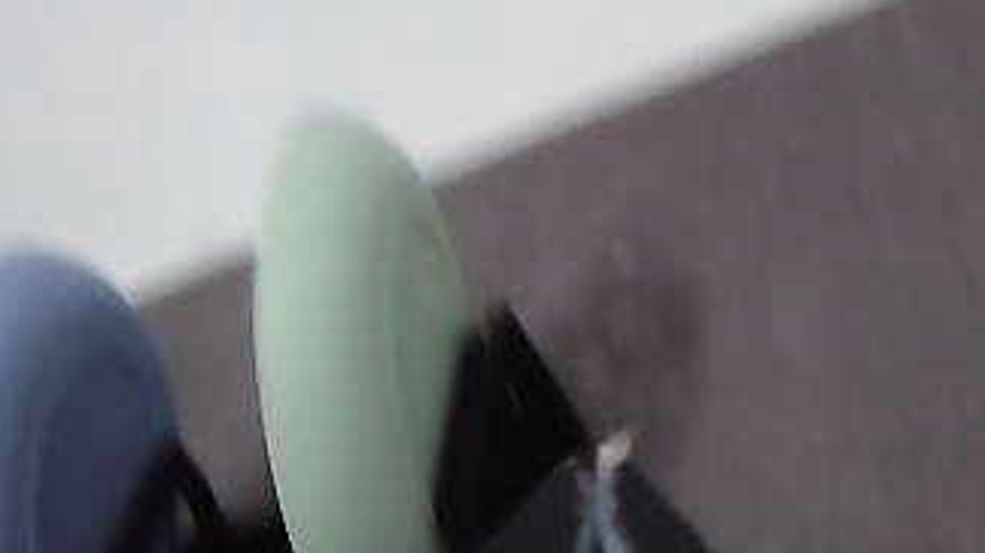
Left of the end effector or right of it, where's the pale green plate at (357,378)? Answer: Left
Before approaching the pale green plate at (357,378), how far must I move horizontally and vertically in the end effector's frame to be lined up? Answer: 73 mm to the left, 117 mm down
